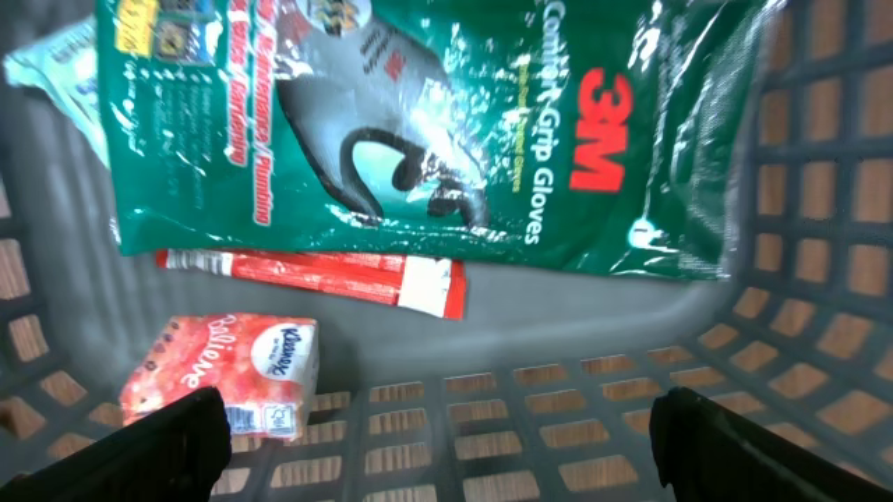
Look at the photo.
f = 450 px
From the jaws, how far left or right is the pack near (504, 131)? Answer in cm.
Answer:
right 2.6
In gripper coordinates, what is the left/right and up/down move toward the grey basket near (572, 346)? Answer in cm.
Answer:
right 7.0, then down 8.6
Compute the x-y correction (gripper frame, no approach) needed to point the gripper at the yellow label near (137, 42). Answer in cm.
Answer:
left 12.0, then up 6.9
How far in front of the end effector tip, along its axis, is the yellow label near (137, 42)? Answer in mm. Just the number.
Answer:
121
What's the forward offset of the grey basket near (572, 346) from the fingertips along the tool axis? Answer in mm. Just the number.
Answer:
133
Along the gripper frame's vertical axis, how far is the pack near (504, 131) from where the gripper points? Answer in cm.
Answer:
up 3.1
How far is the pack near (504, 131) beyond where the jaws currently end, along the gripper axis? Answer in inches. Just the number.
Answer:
5.5
